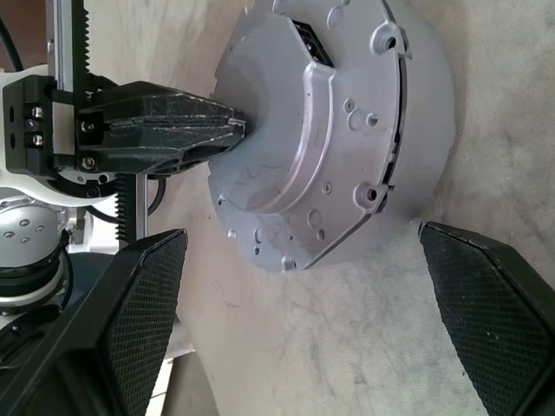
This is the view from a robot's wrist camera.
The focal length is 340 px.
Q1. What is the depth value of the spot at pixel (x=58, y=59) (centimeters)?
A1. 12 cm

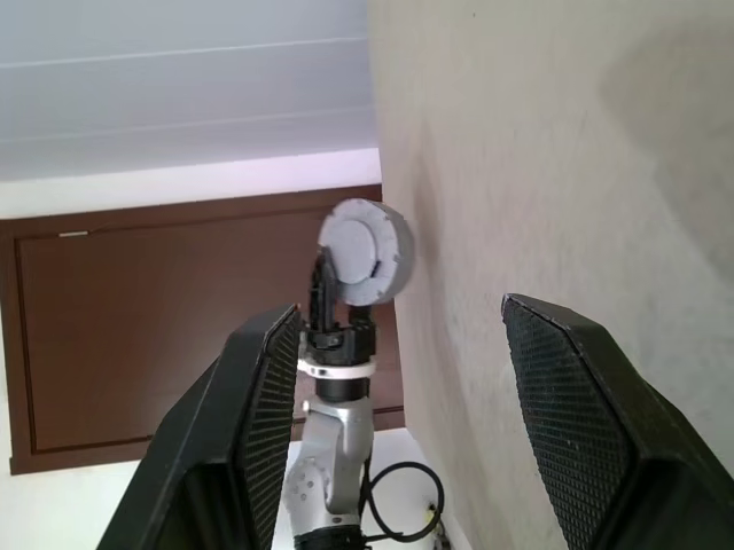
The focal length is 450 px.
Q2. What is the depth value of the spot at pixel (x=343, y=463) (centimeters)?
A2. 37 cm

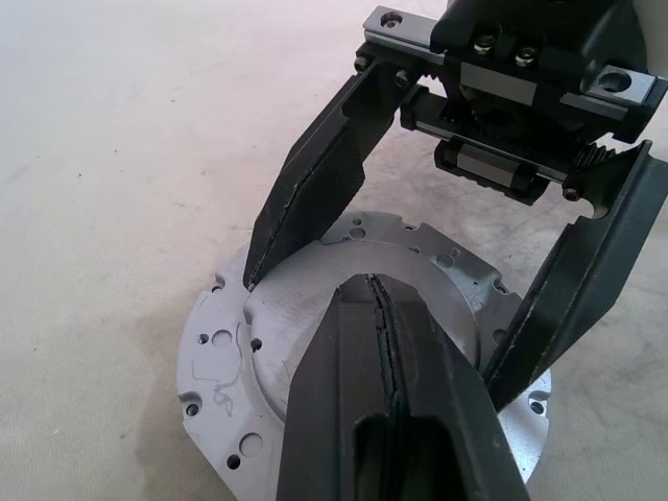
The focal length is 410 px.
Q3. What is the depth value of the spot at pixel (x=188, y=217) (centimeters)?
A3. 16 cm

